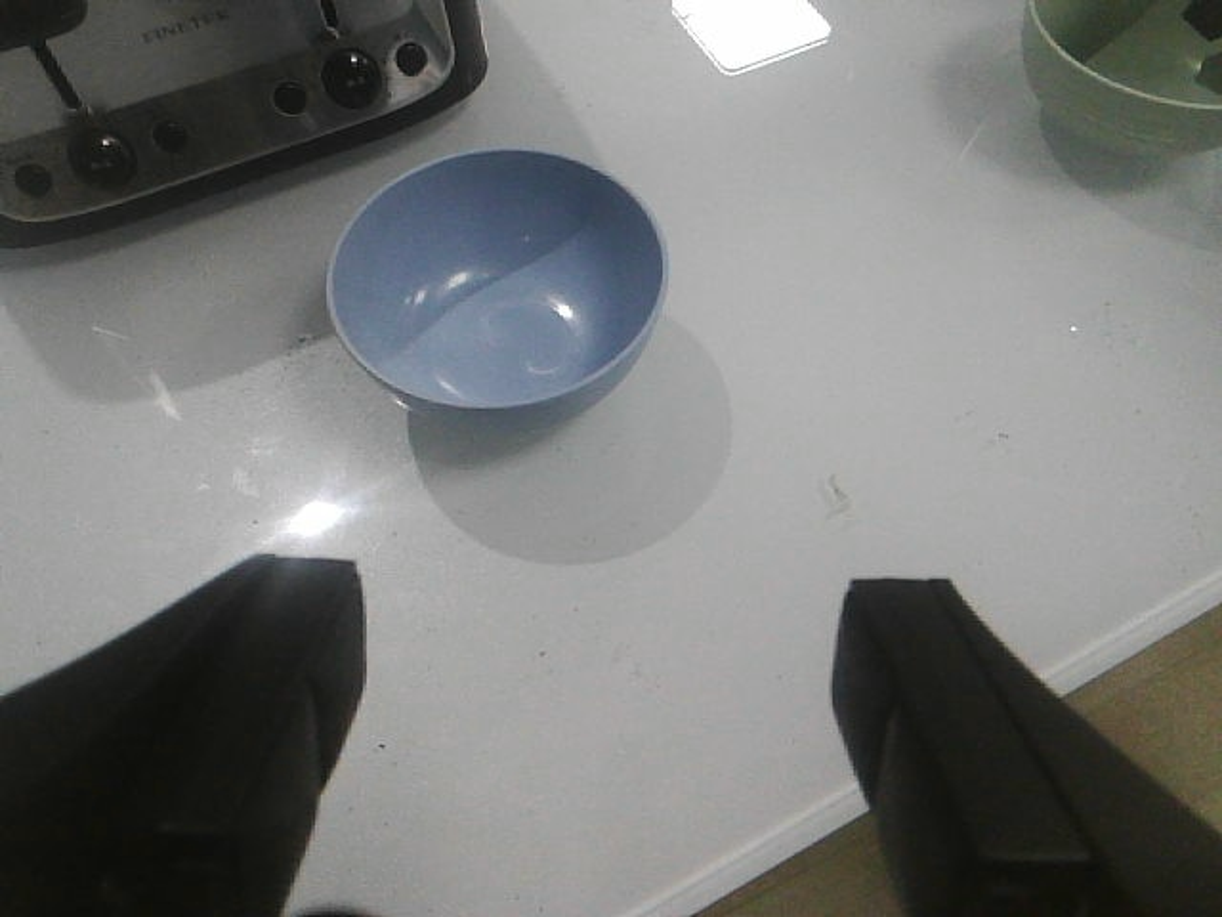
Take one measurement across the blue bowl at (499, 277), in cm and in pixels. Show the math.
True size ≈ 13.2 cm
Edges: (329, 269), (662, 293)
Apparent size = √((662 − 329)² + (293 − 269)²) = 334 px
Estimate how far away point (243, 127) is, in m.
0.43
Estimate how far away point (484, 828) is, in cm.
31.4
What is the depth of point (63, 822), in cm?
6.8
